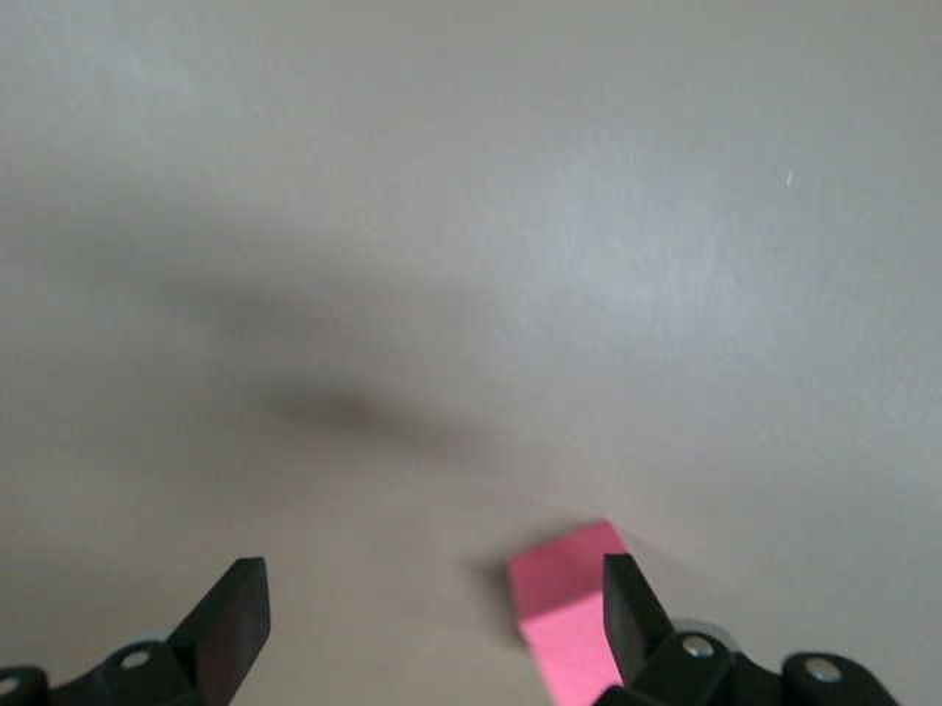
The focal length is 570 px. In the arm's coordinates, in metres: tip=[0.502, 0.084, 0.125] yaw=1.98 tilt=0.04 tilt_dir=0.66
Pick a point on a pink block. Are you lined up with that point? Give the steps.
Pink block: at (554, 577)
Spot straight below the gripper: (448, 431)
Error right in the picture ≈ 0.051 m
Error up in the picture ≈ -0.064 m
Picture right, in the arm's axes = (cos(yaw), sin(yaw)) = (cos(1.98), sin(1.98)) = (-0.398, 0.917)
Picture up, in the arm's axes = (-sin(yaw), cos(yaw)) = (-0.917, -0.398)
Move = error right · picture right + error up · picture up = 0.051 · (-0.398, 0.917) + (-0.064) · (-0.917, -0.398) = (0.038, 0.072) m
New position = tip + move = (0.502, 0.084) + (0.038, 0.072) = (0.540, 0.156) m
Length of the move = √(0.038² + 0.072²) = 0.081 m
Lined up (within 0.02 m)? 0.081 ≥ 0.02, so no
